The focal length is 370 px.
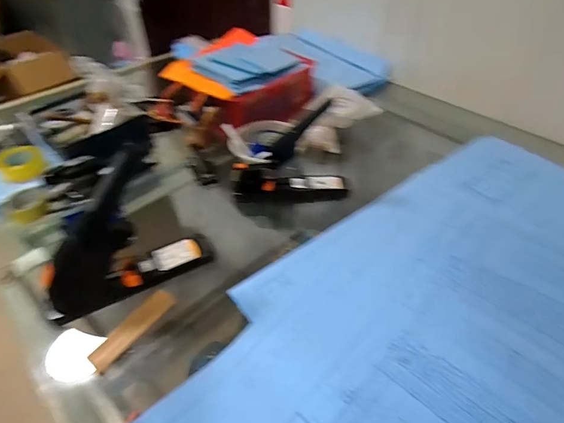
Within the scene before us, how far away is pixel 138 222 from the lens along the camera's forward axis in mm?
1432

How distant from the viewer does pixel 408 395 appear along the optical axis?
57.7 centimetres

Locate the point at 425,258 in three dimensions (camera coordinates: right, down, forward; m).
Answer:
(0.306, 0.100, 0.787)

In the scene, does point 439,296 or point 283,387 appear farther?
point 439,296

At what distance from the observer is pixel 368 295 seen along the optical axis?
2.375 ft

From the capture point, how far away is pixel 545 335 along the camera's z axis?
65.4cm

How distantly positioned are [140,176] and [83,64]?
1.332ft

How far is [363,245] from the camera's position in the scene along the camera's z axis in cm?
82.8

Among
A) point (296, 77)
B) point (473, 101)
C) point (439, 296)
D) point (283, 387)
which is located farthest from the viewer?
point (473, 101)

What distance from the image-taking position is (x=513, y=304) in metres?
0.69

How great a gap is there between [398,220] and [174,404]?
0.61 meters

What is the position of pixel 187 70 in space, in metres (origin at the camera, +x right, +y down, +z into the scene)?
(-0.282, -0.421, 1.113)

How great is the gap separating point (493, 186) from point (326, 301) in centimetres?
56.2

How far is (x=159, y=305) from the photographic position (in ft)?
2.31

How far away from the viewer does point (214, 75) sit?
3.633 feet

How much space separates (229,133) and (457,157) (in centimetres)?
65.4

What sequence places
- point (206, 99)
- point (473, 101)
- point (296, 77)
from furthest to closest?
point (473, 101) > point (296, 77) > point (206, 99)

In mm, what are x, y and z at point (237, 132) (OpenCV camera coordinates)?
(-125, -220, 1039)

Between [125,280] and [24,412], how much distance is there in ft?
3.63

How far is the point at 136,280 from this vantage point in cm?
72.7

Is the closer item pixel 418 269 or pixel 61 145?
pixel 418 269

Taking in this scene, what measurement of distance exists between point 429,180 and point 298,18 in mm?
1037

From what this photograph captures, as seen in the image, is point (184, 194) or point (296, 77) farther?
point (184, 194)
